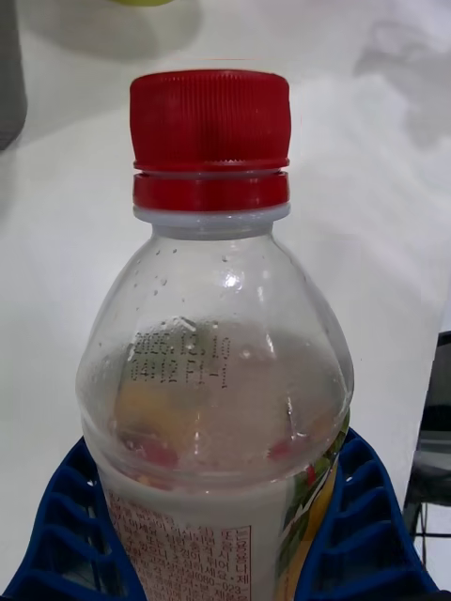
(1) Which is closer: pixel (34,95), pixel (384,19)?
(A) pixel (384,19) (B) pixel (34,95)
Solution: (B) pixel (34,95)
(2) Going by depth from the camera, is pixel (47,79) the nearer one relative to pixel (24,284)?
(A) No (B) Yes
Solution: (A) No
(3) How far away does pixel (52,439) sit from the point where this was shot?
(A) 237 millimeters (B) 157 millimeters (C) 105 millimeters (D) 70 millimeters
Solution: (A) 237 millimeters
